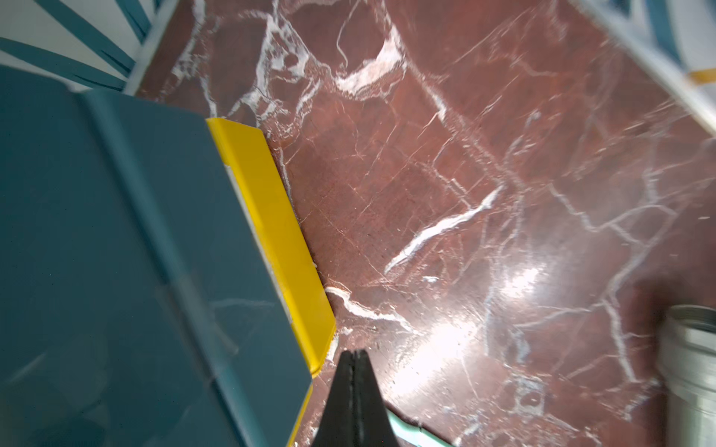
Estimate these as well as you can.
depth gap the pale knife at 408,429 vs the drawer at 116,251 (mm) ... 185
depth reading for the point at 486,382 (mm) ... 259
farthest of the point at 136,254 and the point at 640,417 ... point at 640,417
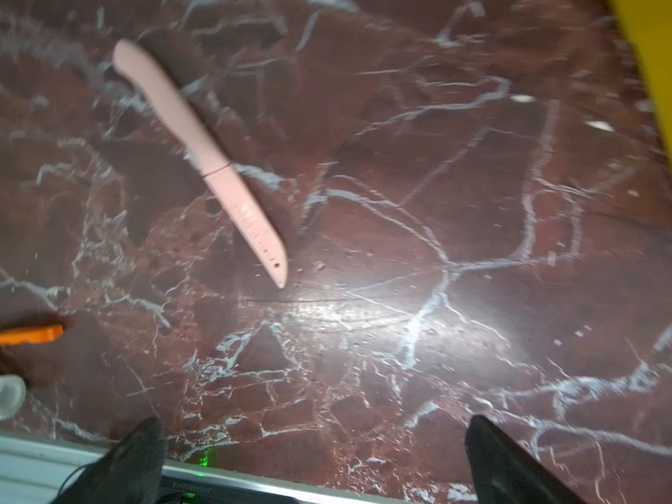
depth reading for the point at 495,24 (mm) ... 185
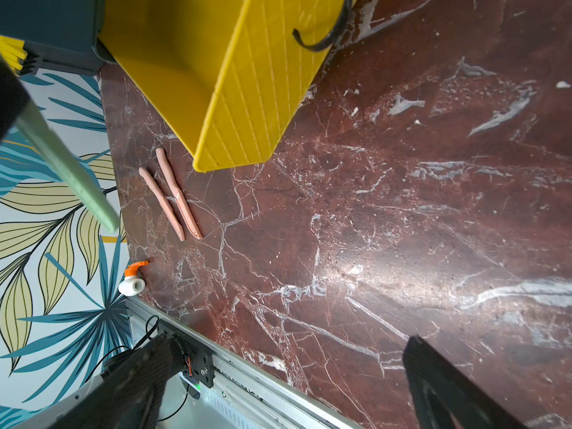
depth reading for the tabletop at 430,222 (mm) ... 194
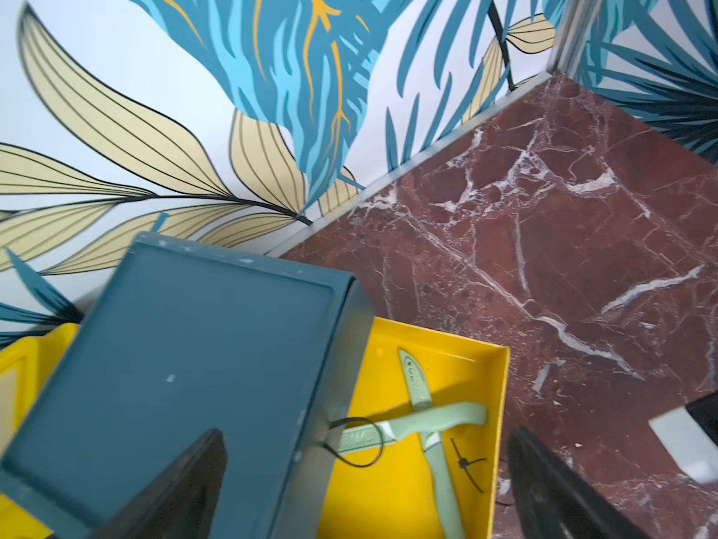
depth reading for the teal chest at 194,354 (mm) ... 207
